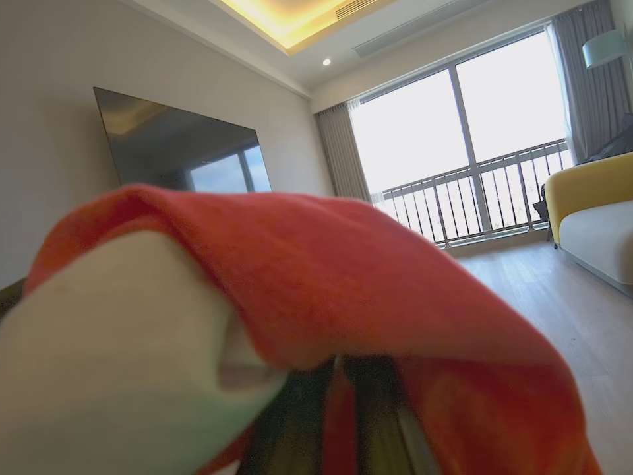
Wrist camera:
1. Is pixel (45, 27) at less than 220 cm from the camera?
yes
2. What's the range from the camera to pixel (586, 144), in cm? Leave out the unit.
266.8
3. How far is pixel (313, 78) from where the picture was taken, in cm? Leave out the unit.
352.7
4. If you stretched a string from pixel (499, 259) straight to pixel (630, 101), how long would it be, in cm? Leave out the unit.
168.5
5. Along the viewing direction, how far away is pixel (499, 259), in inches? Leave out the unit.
111.2
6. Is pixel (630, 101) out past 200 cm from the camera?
yes
